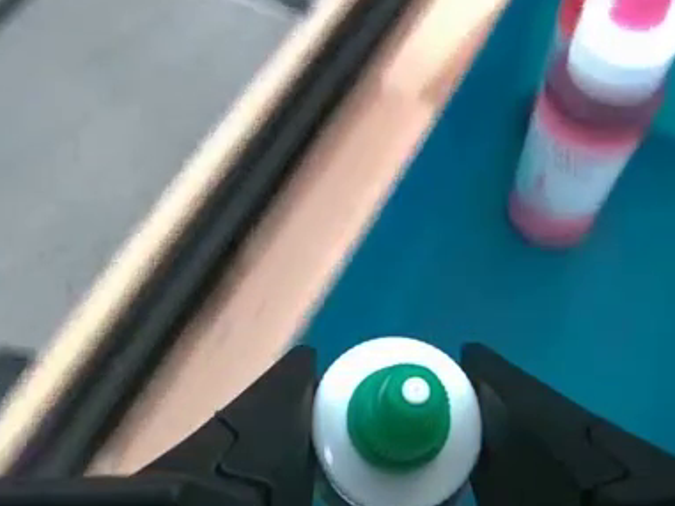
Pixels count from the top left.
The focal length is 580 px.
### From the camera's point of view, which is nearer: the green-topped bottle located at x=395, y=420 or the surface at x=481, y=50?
green-topped bottle located at x=395, y=420

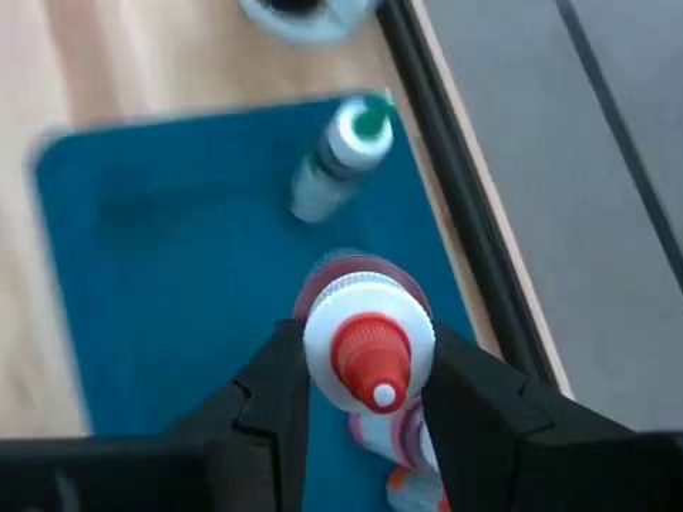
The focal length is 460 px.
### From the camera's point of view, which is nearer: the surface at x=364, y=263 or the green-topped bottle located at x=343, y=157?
surface at x=364, y=263

